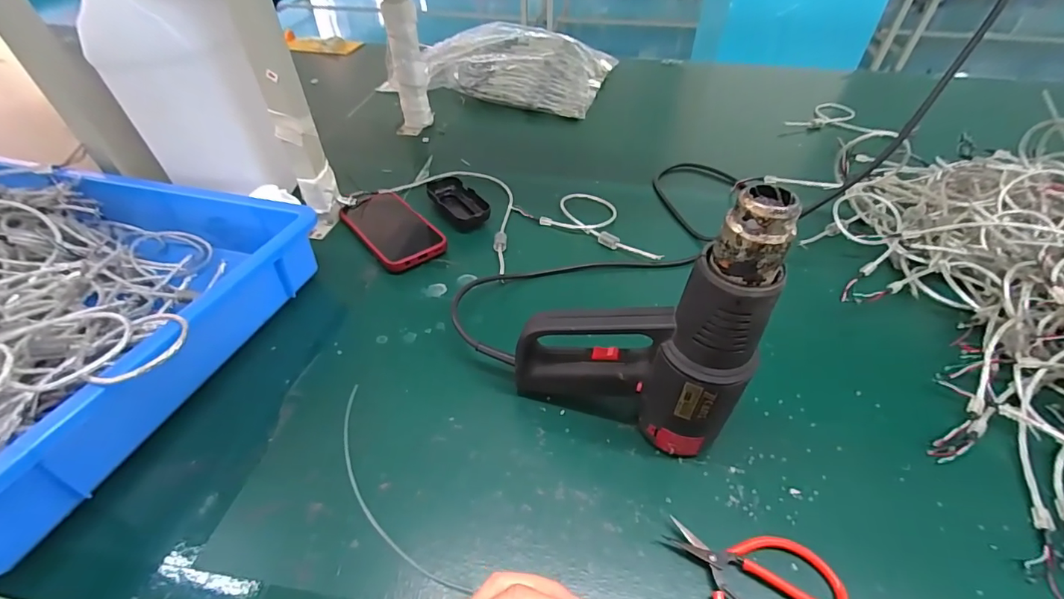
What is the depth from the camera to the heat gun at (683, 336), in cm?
33.7
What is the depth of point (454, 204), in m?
0.624
